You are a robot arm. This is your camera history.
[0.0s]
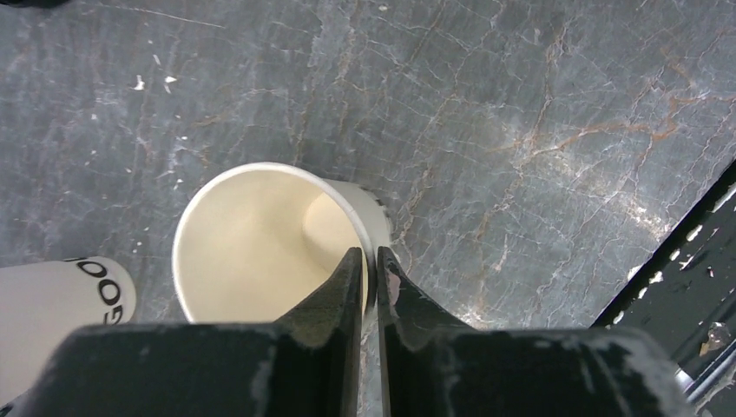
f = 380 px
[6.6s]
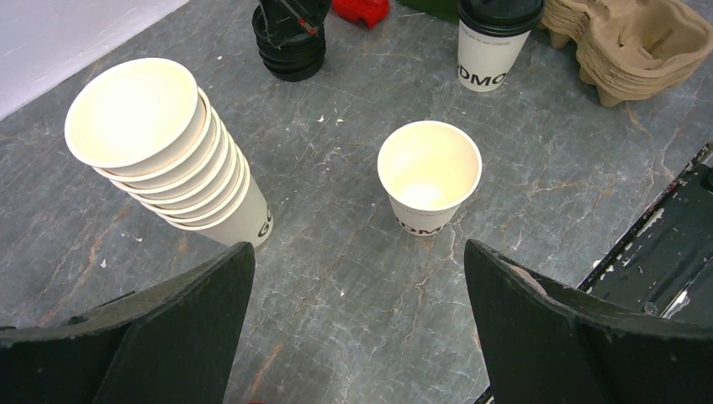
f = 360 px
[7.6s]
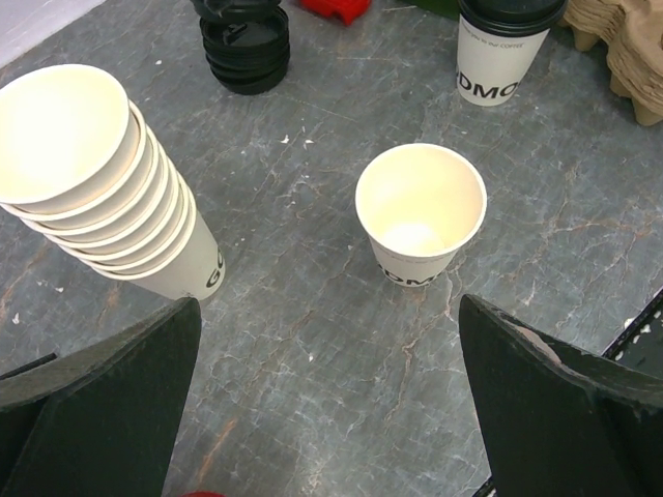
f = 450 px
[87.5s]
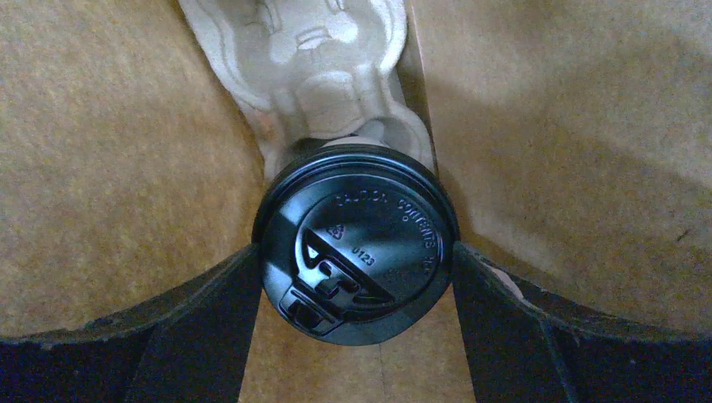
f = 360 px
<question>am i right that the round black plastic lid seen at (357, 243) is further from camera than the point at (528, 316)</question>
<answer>yes</answer>
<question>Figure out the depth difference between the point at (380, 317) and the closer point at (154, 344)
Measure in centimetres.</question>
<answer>The point at (380, 317) sits 8 cm further back.</answer>
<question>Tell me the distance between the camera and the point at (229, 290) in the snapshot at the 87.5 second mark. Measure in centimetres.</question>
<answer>Somewhere near 10 cm.</answer>
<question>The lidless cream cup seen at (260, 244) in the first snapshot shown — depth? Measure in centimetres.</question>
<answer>Estimated at 19 cm.</answer>
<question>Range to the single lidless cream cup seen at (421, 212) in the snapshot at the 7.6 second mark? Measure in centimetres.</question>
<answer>It's roughly 38 cm from the lens.</answer>
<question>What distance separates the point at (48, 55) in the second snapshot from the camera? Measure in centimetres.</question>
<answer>About 54 cm.</answer>
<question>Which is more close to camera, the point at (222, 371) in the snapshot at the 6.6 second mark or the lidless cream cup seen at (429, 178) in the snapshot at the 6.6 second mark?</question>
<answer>The point at (222, 371) in the snapshot at the 6.6 second mark, by the look of it.</answer>
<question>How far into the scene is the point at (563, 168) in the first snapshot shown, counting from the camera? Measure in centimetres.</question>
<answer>It's roughly 23 cm from the lens.</answer>
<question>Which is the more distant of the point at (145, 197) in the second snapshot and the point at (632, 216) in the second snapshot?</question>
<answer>I'd go with the point at (632, 216) in the second snapshot.</answer>
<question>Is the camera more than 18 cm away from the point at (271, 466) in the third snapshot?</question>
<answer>yes</answer>
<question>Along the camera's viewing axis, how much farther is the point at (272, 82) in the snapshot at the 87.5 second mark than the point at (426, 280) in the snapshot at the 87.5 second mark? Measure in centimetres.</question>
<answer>It's 6 cm farther away.</answer>
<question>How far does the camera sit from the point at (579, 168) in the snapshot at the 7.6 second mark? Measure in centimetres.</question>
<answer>It's about 42 cm away.</answer>
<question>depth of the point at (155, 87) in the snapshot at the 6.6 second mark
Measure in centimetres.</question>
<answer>Approximately 24 cm.</answer>
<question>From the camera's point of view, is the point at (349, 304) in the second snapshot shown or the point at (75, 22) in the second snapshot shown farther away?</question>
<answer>The point at (75, 22) in the second snapshot shown, by depth.</answer>
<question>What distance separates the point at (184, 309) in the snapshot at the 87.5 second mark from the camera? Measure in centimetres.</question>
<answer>Close to 8 cm.</answer>
